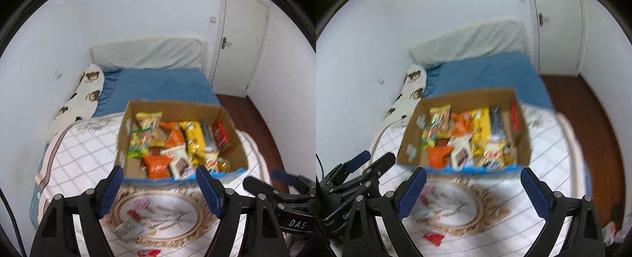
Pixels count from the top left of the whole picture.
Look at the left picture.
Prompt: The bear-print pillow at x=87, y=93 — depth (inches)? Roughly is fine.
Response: 39 in or so.

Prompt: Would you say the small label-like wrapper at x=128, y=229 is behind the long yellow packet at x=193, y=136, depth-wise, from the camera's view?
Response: no

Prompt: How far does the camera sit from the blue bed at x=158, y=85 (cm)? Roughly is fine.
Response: 114 cm, roughly.

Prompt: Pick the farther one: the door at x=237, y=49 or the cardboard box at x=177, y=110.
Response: The door is farther.

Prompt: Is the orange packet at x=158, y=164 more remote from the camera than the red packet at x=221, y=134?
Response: no

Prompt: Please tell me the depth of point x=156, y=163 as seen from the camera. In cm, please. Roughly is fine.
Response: Maybe 30 cm.

